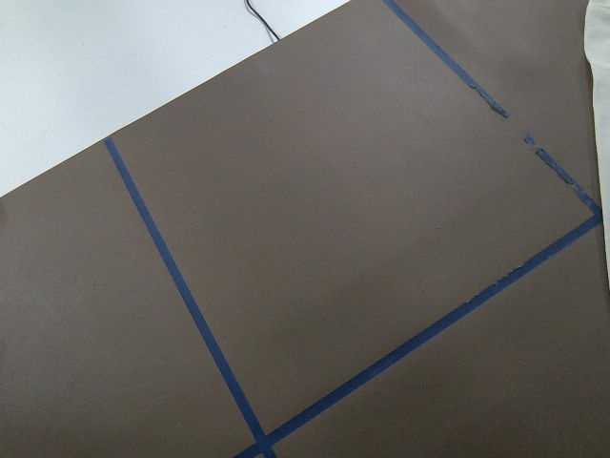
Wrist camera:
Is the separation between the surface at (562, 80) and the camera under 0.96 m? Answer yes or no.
Yes.
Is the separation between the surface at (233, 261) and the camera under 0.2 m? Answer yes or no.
No.
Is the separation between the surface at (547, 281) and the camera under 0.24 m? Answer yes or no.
No.
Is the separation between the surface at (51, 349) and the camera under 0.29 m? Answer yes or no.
No.
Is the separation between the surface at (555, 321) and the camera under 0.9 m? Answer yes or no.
Yes.
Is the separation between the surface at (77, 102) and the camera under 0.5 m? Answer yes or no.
No.
